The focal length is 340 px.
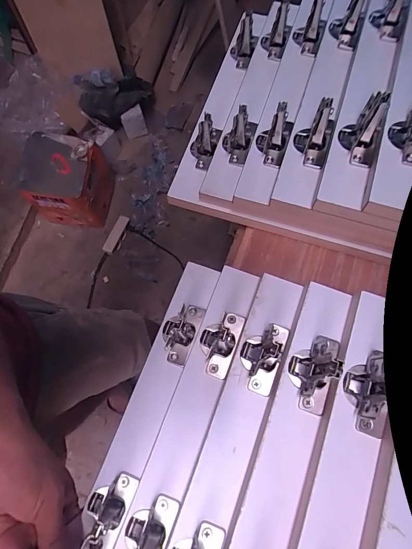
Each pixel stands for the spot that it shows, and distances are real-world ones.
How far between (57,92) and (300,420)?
5.143 feet

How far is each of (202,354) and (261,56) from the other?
1.362 feet

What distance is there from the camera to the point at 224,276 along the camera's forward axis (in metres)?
0.365

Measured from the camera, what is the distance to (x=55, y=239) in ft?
4.397

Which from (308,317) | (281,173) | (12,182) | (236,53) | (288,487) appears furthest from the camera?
(12,182)

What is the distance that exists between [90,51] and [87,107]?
0.194 m

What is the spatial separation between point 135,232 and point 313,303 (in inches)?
42.97

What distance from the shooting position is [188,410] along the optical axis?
32.9cm

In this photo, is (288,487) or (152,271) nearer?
(288,487)

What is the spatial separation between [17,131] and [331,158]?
1402mm

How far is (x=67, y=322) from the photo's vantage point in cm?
49.2

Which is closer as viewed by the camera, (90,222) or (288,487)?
(288,487)

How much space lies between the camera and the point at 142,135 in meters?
1.420

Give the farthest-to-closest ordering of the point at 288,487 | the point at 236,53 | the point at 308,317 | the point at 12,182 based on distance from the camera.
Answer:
1. the point at 12,182
2. the point at 236,53
3. the point at 308,317
4. the point at 288,487

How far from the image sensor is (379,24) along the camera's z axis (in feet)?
1.306

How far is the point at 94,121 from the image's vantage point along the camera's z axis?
1321 millimetres

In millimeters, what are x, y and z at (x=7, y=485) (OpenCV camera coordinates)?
(-153, 162, 262)

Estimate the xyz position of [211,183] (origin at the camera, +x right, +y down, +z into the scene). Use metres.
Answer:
(0.007, -0.109, 0.407)

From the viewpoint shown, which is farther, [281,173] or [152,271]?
[152,271]

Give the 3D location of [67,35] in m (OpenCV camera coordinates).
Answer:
(-0.472, -0.820, 1.164)

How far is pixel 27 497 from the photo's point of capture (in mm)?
262

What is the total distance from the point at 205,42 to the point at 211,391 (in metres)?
1.697

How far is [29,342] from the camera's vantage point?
0.430m
